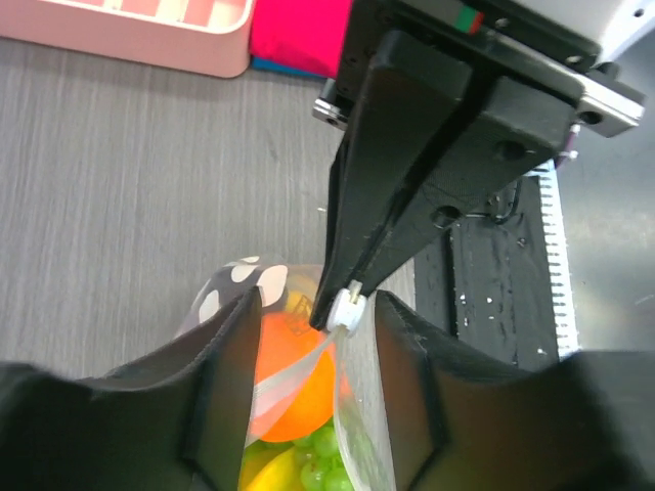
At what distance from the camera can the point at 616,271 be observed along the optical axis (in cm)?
43.4

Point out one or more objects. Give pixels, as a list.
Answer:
- zipper (292, 373)

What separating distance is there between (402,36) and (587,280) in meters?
0.434

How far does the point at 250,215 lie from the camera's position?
0.412 meters

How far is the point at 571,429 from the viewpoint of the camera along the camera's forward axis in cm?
3.9

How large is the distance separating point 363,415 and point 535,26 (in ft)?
1.165

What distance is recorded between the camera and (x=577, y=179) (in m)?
0.455

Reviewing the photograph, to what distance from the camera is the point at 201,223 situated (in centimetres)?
40.5

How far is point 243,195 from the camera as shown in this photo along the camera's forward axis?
41.5 cm

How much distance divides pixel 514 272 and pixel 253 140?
310 mm

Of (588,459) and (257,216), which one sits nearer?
(588,459)

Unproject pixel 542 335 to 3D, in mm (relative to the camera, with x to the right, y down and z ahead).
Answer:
(220, 89, 409)

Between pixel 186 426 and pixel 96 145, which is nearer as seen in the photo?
pixel 186 426

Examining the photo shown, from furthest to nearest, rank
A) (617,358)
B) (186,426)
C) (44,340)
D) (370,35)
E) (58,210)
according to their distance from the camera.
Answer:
(58,210)
(44,340)
(370,35)
(186,426)
(617,358)

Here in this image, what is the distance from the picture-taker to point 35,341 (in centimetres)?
36.8

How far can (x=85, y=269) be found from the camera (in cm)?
38.6

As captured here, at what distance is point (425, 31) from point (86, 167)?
41.5 centimetres

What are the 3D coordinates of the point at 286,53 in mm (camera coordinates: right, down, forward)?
(-44, -203, 419)
